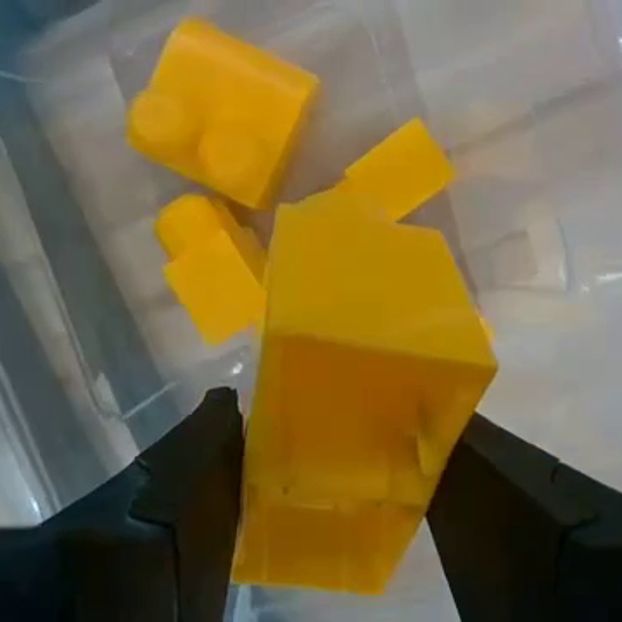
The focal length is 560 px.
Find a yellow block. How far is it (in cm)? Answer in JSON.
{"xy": [403, 173], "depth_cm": 23.9}
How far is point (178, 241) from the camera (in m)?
0.229
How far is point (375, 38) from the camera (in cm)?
26.1
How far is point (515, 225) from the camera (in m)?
0.269
